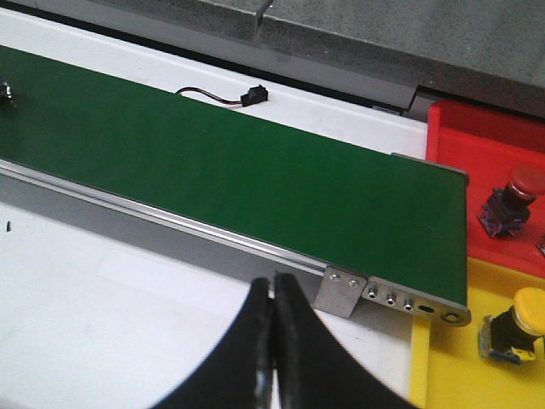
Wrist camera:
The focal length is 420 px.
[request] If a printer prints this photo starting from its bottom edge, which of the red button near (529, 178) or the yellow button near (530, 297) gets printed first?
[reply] the yellow button
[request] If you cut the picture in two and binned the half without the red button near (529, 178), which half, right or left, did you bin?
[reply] left
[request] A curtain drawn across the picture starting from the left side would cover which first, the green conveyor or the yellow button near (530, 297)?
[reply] the green conveyor
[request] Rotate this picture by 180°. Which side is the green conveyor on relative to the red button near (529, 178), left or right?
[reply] right
